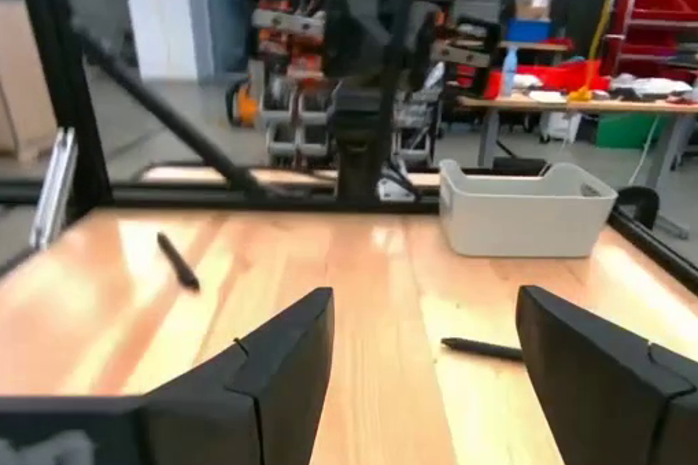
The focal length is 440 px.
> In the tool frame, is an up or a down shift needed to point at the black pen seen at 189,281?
Down
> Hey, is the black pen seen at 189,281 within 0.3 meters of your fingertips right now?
No
